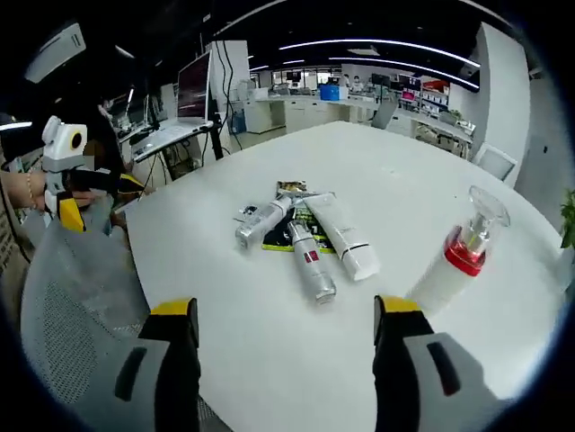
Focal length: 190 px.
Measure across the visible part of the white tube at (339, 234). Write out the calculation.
Actual size ≈ 4.0 cm
Endpoints: (330, 241), (354, 226)
Apparent size = √((354 - 330)² + (241 - 226)²) = 28 px
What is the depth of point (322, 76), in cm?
453.6
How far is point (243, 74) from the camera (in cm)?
362.5
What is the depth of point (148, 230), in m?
0.322
